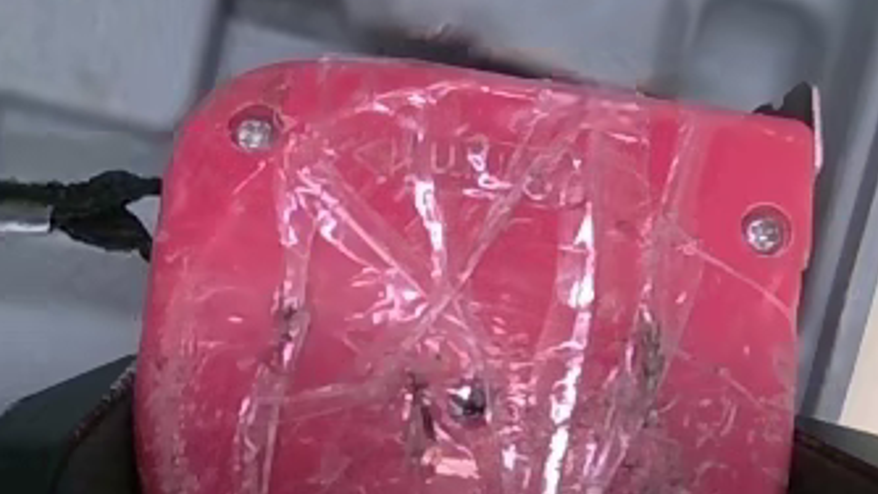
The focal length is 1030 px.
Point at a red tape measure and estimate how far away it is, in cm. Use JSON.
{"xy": [463, 371], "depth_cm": 8.3}
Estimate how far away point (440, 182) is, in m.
0.087
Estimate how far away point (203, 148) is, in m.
0.089
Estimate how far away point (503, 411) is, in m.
0.083
